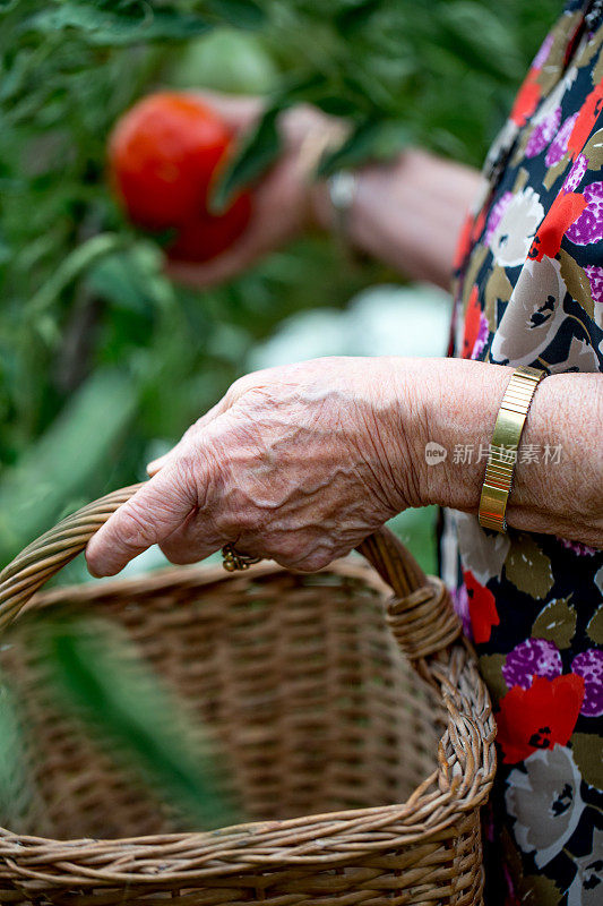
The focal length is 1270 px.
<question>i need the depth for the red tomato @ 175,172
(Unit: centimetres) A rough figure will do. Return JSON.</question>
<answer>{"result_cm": 70}</answer>
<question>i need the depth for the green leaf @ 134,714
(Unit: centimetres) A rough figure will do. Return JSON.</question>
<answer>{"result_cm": 37}</answer>
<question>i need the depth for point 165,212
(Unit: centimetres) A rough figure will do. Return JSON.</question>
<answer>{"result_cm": 71}</answer>
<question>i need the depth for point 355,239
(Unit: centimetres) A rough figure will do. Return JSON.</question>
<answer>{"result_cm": 78}</answer>
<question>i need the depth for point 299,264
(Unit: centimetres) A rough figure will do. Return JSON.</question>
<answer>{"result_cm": 92}</answer>
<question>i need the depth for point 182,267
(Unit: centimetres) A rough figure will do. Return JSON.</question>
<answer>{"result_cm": 77}</answer>
